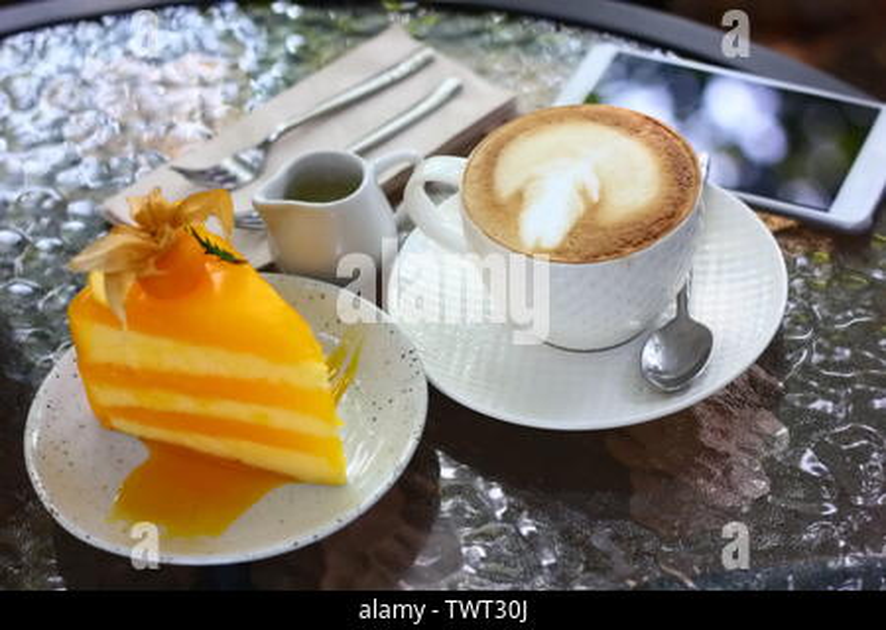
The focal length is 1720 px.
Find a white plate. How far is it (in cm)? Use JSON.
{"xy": [286, 508], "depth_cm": 64.5}
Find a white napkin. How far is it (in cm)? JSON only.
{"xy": [341, 125], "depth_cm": 80.5}
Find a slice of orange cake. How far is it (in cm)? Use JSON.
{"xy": [201, 345], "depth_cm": 65.2}
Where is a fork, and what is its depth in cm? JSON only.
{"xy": [258, 152], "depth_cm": 79.1}
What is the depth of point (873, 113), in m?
0.783
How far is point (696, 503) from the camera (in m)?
0.651
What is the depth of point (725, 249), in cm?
71.8
